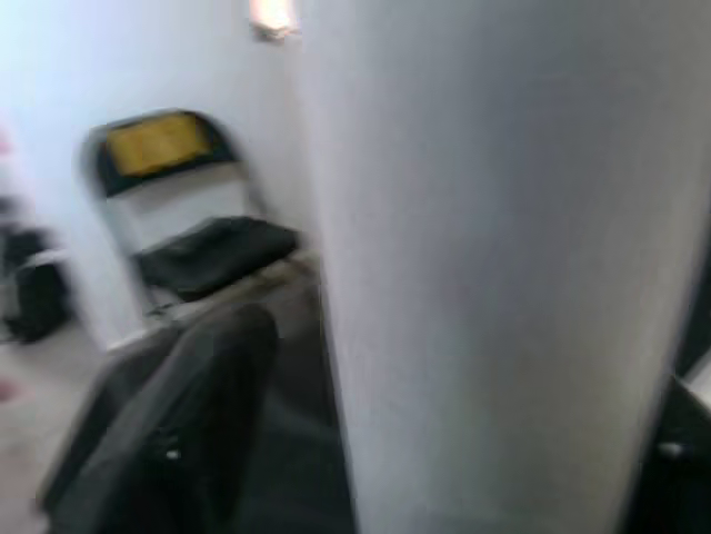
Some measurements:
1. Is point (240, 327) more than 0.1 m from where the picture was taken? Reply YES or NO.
NO
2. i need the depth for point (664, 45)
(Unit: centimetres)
4.3 cm or so.
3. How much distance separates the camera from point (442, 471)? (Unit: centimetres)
I'd say 6.2 cm.
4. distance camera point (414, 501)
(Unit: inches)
I'd say 2.6 in.
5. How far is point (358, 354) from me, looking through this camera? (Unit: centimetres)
It's roughly 6.3 cm from the lens.
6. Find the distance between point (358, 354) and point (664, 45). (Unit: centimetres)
The distance is about 4.9 cm.
